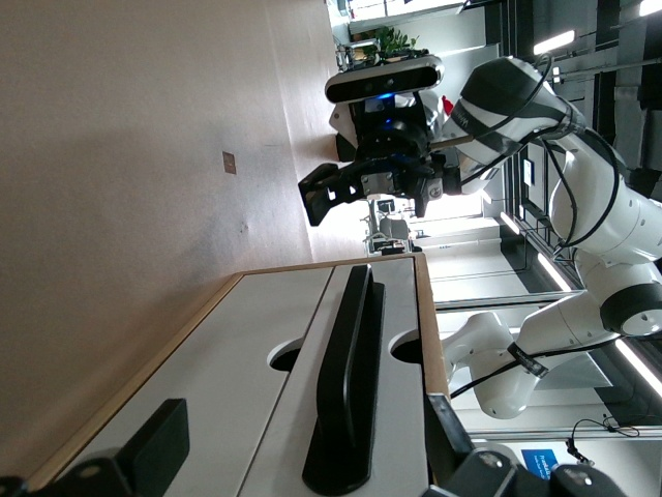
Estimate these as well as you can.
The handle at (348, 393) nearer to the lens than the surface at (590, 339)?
yes

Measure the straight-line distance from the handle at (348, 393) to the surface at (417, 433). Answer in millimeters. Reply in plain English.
38mm

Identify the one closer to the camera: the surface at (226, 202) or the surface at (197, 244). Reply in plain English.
I'd say the surface at (197, 244).

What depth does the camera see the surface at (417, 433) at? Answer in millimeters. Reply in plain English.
The surface at (417, 433) sits about 183mm away.

